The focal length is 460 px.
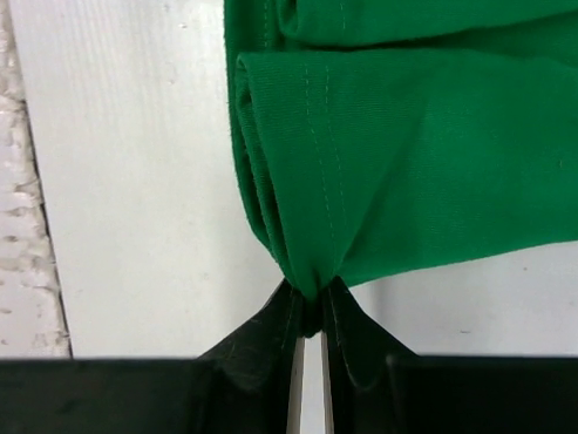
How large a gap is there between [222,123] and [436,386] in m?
0.201

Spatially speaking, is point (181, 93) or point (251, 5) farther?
point (181, 93)

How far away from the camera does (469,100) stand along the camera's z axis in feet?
0.595

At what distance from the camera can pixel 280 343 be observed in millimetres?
91

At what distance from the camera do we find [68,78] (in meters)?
0.229

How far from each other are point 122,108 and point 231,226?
7.8 centimetres

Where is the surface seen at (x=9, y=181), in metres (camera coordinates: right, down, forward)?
(-0.147, -0.019, 0.250)

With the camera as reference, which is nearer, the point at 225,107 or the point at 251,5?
the point at 251,5

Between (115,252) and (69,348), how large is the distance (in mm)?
74

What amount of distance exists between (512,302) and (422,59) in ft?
0.401

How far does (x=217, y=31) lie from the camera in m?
0.209

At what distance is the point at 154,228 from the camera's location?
0.242m

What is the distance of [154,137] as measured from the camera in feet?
0.750

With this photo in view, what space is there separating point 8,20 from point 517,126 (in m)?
0.239

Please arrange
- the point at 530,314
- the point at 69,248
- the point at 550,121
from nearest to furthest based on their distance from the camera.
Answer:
the point at 550,121, the point at 530,314, the point at 69,248

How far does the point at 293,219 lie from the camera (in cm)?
14.1

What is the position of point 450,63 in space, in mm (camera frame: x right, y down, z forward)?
(64, -60, 179)

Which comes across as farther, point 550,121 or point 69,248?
point 69,248

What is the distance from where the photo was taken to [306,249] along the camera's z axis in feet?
0.459

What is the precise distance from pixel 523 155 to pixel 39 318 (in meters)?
0.268

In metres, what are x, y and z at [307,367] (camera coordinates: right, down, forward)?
(0.010, 0.079, 0.242)

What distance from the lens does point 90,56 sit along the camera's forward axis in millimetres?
224

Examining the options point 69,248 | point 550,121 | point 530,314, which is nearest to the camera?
point 550,121
